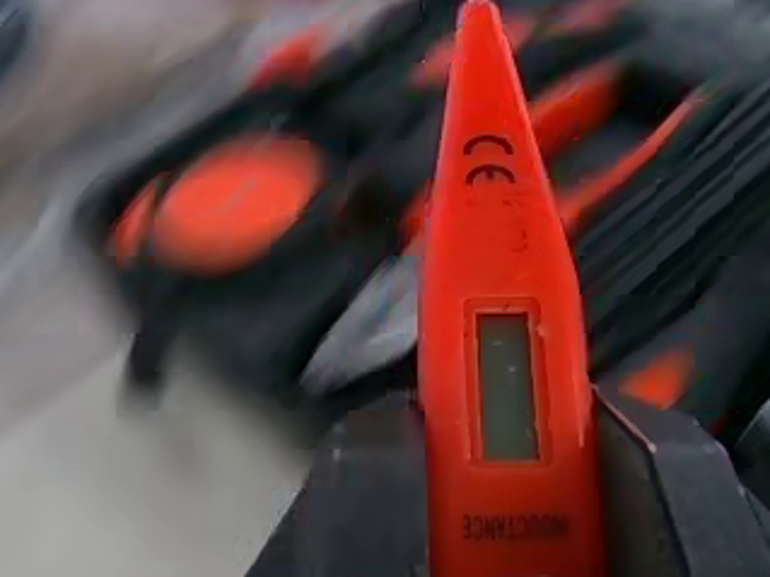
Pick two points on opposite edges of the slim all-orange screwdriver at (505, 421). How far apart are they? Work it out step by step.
Physical span ≈ 1.5 cm
Opposite edges: (426, 424), (593, 419)
Span in pixels = sqrt((593 - 426)^2 + (424 - 419)^2) = 167 px
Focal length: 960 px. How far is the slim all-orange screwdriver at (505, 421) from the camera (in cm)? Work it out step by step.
Distance from the camera = focal length * physical span / span in pixels = 960 * 1.5 / 167 = 8.6 cm
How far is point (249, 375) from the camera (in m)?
0.214
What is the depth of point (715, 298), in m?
0.208
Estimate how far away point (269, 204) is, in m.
0.245
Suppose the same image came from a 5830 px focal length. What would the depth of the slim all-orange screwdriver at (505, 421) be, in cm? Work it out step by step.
Distance from the camera = focal length * physical span / span in pixels = 5830 * 1.5 / 167 = 52.4 cm
